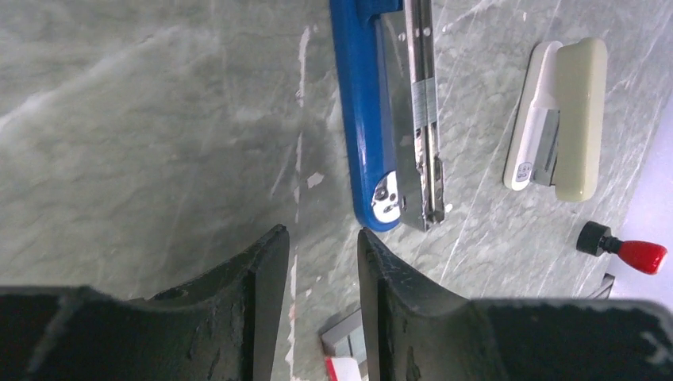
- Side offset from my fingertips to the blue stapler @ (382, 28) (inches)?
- right 0.9 inches
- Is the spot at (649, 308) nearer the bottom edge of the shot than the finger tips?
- yes
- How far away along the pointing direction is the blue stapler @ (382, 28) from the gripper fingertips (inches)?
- 1.9 inches
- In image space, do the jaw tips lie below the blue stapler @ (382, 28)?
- yes
